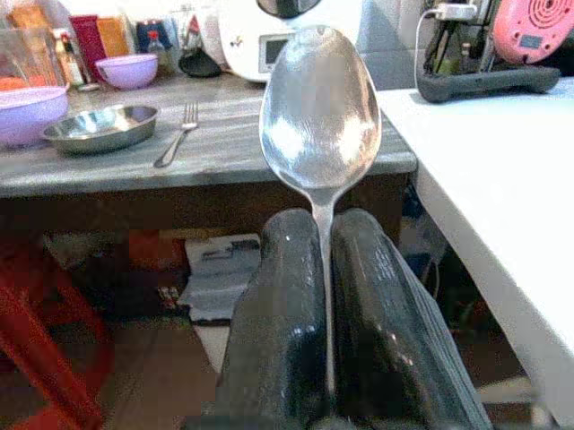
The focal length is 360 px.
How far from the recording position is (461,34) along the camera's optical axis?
698mm

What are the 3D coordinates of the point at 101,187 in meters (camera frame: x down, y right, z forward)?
(-0.024, -0.202, 0.398)

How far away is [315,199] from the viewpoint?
0.11 m

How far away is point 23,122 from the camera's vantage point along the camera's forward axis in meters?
0.49

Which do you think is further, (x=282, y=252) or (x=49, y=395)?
(x=49, y=395)

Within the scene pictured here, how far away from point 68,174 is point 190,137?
0.497 feet

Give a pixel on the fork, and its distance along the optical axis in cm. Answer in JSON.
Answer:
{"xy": [176, 138], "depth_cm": 48.8}

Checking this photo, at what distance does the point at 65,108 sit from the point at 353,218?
57.3 centimetres

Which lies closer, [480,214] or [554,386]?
[554,386]

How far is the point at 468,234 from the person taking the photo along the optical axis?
26.6cm

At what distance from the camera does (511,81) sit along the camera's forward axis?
53.6 centimetres

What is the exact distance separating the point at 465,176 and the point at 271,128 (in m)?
0.27

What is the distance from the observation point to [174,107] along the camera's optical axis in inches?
25.17

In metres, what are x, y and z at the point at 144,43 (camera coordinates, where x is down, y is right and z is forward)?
(-0.411, -0.348, 0.896)

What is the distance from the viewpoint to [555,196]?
0.934 feet

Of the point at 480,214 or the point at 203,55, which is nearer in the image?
the point at 480,214

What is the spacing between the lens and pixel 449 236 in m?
0.30

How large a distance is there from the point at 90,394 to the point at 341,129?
3.263 feet
